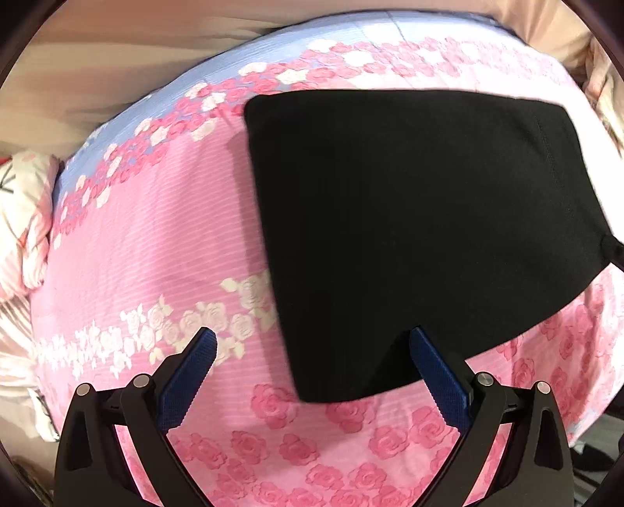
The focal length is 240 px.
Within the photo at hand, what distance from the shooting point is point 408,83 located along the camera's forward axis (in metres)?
0.20

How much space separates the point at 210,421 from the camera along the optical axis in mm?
156

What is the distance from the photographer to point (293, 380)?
5.51 inches

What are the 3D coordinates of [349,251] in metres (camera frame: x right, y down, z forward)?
(0.020, -0.006, 0.139)

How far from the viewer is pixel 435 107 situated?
14.3cm

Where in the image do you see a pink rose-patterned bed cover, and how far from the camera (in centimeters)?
(156, 250), 19.7 centimeters

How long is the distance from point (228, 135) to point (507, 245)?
10.40 inches

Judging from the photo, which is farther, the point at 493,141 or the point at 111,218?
the point at 111,218

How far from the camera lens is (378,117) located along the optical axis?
0.15 meters

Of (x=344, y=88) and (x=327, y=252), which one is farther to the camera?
(x=344, y=88)

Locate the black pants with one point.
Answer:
(420, 226)

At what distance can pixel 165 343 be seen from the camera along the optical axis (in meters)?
0.18

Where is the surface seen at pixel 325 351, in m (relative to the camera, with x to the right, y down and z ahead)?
(0.006, 0.052, 0.133)

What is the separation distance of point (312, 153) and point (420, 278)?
0.348ft

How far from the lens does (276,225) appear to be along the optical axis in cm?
15.3

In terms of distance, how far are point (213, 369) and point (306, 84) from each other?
0.968 ft

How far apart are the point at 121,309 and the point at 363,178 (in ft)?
0.86

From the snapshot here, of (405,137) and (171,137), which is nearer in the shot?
(405,137)

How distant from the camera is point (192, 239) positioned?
19.2cm
